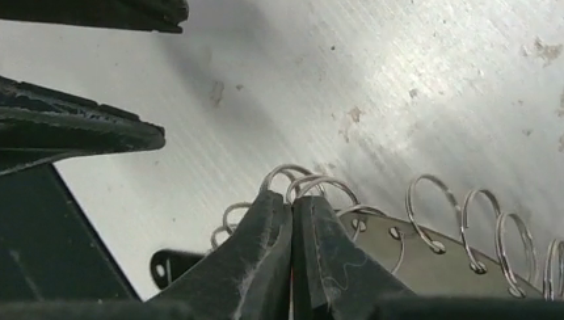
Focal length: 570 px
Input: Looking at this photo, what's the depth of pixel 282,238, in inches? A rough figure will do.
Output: 4 in
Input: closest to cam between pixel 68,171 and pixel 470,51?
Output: pixel 470,51
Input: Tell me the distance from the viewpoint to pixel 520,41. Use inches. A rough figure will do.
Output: 7 in
